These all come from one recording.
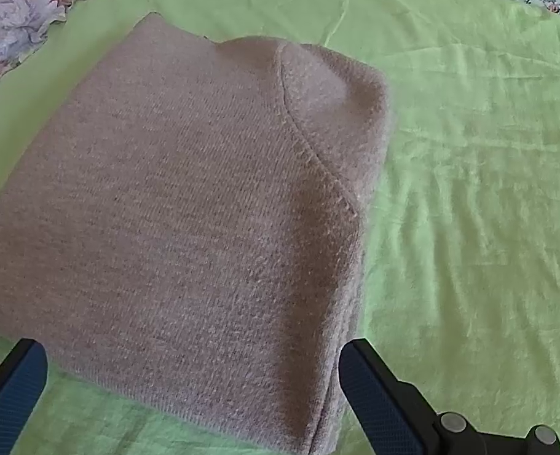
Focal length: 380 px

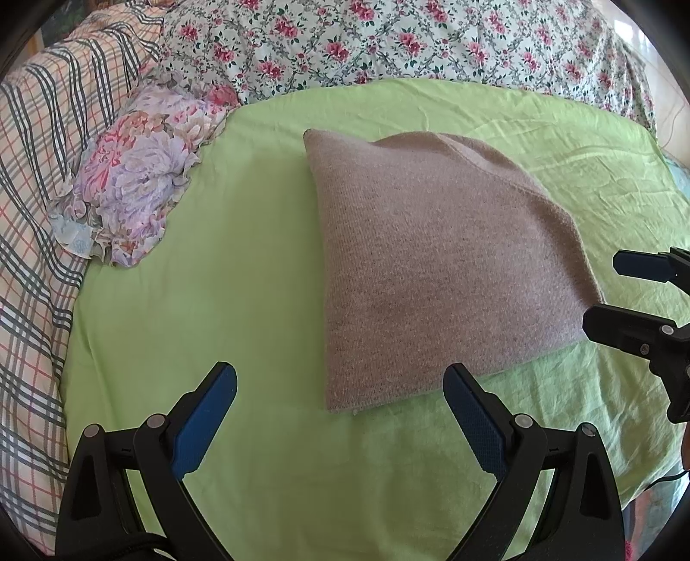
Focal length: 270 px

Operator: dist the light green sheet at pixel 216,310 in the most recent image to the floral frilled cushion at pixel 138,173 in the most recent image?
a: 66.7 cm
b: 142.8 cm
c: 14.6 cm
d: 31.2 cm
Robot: d
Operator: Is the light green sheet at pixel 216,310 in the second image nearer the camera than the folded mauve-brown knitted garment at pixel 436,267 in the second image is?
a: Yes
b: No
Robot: b
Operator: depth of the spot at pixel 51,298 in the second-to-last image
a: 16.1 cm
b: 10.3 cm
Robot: a
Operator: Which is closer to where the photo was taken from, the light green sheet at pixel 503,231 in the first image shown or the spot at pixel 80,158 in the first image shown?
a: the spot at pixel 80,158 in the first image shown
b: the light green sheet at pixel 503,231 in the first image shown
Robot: a
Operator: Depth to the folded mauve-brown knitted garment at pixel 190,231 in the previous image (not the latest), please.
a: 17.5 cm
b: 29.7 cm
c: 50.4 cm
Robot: a
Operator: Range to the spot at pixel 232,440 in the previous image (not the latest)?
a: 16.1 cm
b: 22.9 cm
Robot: a
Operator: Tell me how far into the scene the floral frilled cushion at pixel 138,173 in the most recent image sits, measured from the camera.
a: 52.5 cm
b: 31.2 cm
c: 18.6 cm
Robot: b
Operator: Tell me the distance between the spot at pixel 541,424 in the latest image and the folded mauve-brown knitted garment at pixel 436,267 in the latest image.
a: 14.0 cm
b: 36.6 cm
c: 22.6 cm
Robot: a
